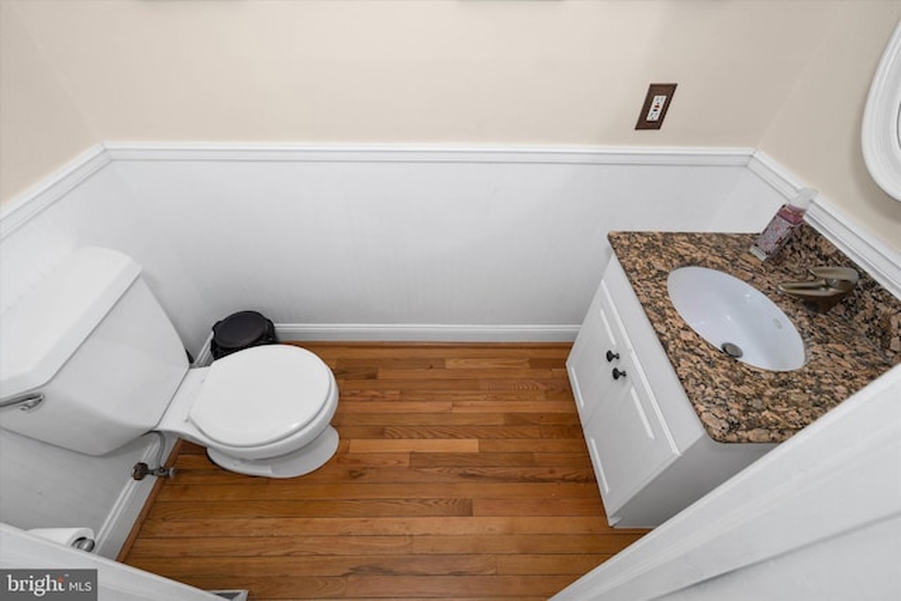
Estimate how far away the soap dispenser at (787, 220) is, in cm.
108.4
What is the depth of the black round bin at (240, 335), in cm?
158.1
